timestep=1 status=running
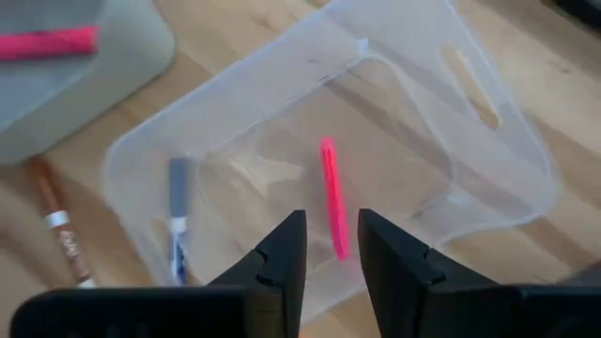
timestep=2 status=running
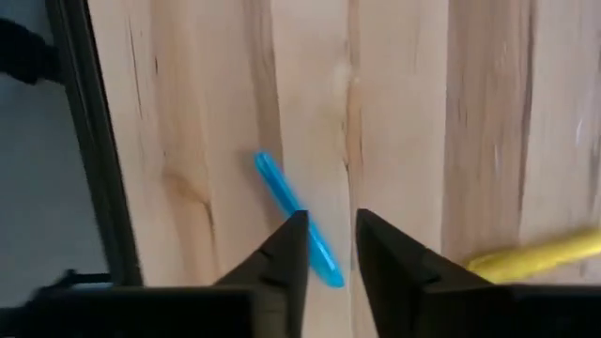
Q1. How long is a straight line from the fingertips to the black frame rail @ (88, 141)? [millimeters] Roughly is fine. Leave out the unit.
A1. 153

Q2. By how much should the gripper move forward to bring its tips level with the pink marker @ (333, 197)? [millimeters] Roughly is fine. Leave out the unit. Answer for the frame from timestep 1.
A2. 106

